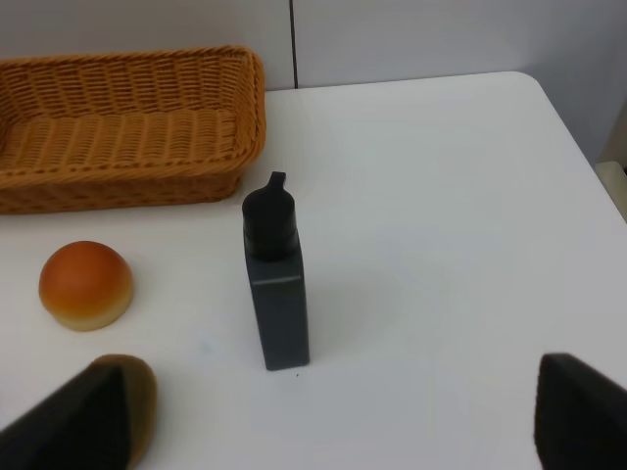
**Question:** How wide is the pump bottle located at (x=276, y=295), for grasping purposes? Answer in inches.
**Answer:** 1.3 in wide.

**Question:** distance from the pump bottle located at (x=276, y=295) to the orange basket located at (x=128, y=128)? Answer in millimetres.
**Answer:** 358 mm

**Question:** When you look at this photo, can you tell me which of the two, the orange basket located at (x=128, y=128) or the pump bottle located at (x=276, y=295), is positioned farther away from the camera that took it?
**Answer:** The farther one is the orange basket.

